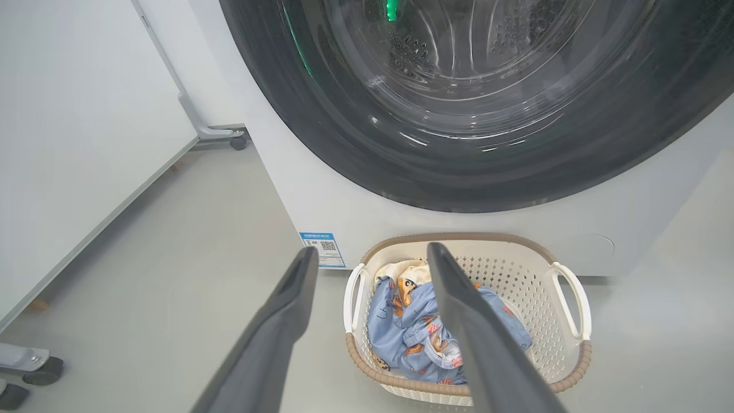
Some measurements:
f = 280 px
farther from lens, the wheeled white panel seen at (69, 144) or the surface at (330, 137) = The wheeled white panel seen at (69, 144).
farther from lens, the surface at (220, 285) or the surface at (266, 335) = The surface at (220, 285).
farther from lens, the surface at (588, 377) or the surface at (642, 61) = The surface at (588, 377).
